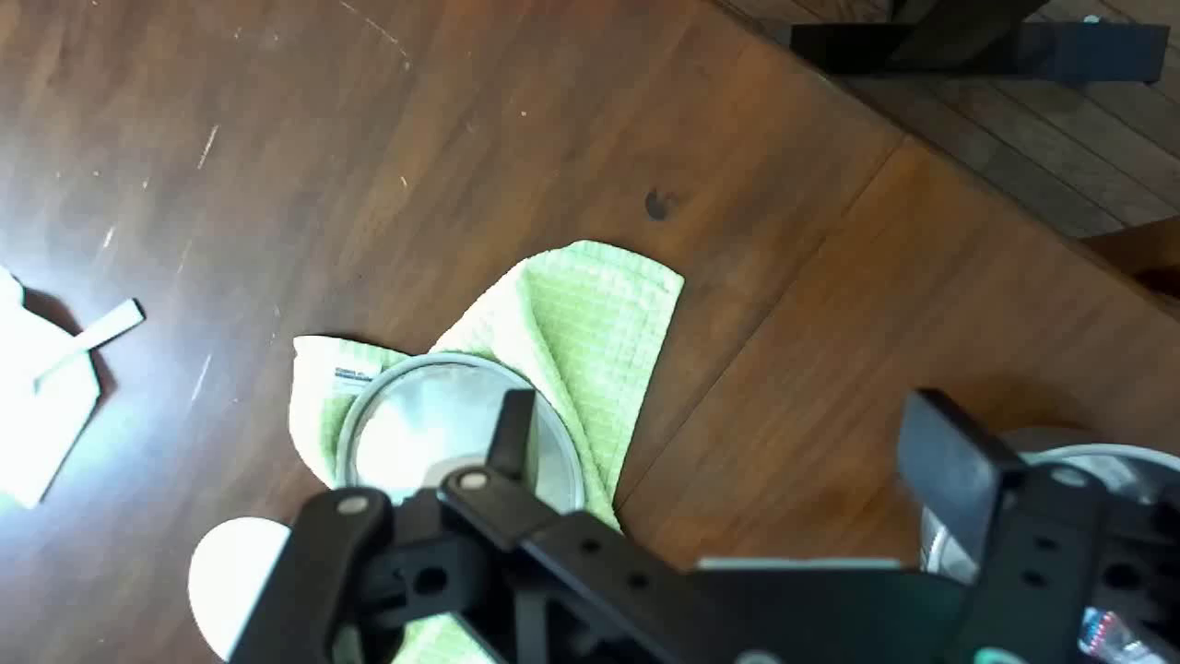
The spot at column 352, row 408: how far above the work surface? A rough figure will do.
~18 mm.
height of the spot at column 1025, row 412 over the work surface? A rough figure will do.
~0 mm.
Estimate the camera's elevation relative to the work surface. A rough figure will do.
~437 mm.
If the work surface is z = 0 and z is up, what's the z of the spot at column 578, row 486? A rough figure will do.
~26 mm.
